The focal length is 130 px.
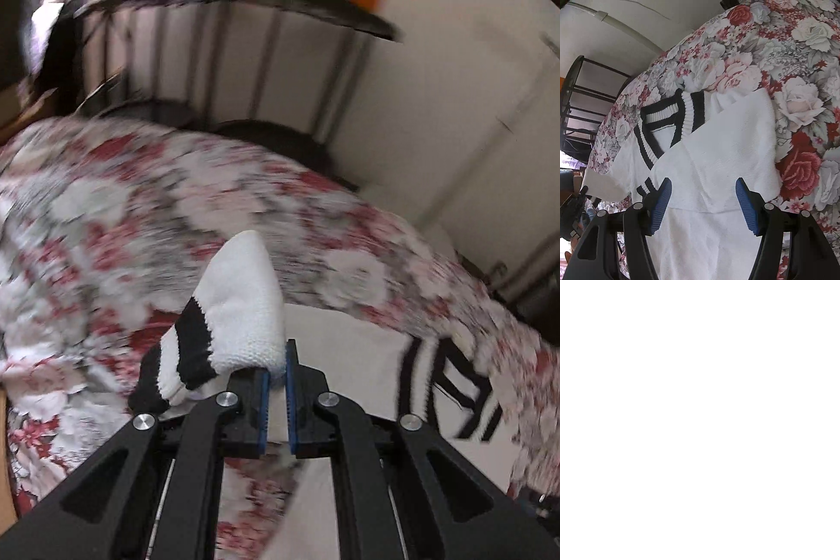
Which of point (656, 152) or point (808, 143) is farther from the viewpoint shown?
point (656, 152)

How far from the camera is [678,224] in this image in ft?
0.705

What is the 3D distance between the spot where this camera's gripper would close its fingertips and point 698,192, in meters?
0.085

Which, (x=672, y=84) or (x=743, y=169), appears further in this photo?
(x=672, y=84)

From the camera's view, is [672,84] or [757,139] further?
[672,84]

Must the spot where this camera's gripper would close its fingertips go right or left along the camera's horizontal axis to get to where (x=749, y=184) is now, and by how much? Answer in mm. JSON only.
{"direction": "right", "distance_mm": 59}

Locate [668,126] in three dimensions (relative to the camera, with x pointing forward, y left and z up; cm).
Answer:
(26.8, 6.6, 2.9)

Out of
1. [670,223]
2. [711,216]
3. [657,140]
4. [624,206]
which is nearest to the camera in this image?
[711,216]

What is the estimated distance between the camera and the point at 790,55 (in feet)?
0.448

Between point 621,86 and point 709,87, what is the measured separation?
850 mm

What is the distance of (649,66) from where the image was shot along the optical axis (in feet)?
1.186

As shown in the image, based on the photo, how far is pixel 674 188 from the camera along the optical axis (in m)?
0.235

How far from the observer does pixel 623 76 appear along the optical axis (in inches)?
27.49

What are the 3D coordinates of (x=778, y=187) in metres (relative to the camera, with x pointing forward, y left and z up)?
(0.129, -0.094, -0.056)

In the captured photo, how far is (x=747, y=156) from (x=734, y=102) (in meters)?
0.080

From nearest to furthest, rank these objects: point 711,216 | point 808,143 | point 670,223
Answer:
point 808,143
point 711,216
point 670,223

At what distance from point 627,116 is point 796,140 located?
0.430 metres

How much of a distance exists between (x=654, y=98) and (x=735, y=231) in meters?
0.317

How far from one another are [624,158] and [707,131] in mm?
295

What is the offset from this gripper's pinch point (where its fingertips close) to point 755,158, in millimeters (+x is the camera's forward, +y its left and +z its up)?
(25, -65, 20)

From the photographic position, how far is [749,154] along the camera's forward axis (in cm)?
15.9

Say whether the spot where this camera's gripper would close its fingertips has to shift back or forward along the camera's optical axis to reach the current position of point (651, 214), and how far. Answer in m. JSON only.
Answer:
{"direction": "back", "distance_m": 0.058}

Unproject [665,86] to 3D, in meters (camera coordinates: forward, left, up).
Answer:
(0.278, 0.080, 0.125)

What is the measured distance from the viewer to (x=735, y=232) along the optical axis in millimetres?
144

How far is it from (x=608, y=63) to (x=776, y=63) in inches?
34.67

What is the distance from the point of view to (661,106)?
0.283m

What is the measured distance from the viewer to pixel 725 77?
8.13 inches
